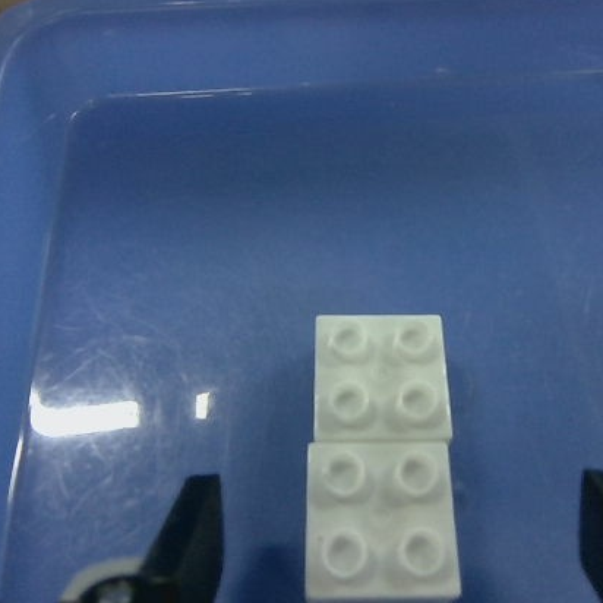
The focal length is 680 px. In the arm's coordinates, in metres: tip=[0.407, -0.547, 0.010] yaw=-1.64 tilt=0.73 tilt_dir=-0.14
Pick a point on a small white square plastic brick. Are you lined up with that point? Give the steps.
Small white square plastic brick: at (379, 499)
Spot straight below the gripper: (398, 496)
Offset right in the image ≈ -0.006 m
Offset up in the image ≈ -0.003 m
Image right, in the arm's axes = (cos(yaw), sin(yaw)) = (cos(-1.64), sin(-1.64)) = (-0.069, -0.998)
Image up, in the arm's axes = (-sin(yaw), cos(yaw)) = (0.998, -0.069)
Move = offset right × image right + offset up × image up = -0.006 × (-0.069, -0.998) + (-0.003) × (0.998, -0.069) = (-0.003, 0.006) m
Goal = tip + move = (0.407, -0.547) + (-0.003, 0.006) = (0.404, -0.541) m
Length of the move = √((-0.003)² + 0.006²) = 0.007 m
Lined up (within 0.02 m)? 0.007 < 0.02, so yes
